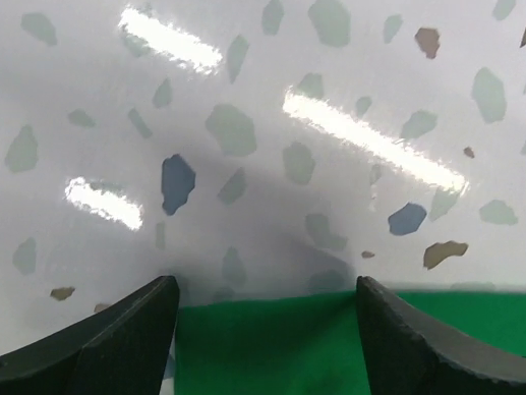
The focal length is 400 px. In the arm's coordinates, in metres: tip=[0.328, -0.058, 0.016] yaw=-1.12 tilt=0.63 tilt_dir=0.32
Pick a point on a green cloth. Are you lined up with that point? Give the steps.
Green cloth: pixel (273, 388)
Spot straight below the gripper: (264, 278)
Error right in the picture ~ 0.003 m
Error up in the picture ~ -0.048 m
Picture right, in the arm's axes = (cos(yaw), sin(yaw)) = (cos(-1.12), sin(-1.12)) = (0.436, -0.900)
Picture up, in the arm's axes = (-sin(yaw), cos(yaw)) = (0.900, 0.436)
Move = error right * picture right + error up * picture up = 0.003 * (0.436, -0.900) + (-0.048) * (0.900, 0.436) = (-0.042, -0.024) m
Goal = tip + move = (0.328, -0.058) + (-0.042, -0.024) = (0.286, -0.082) m
Distance to move = sqrt((-0.042)**2 + (-0.024)**2) = 0.048 m
Lined up (within 0.02 m)? 0.048 >= 0.02, so no
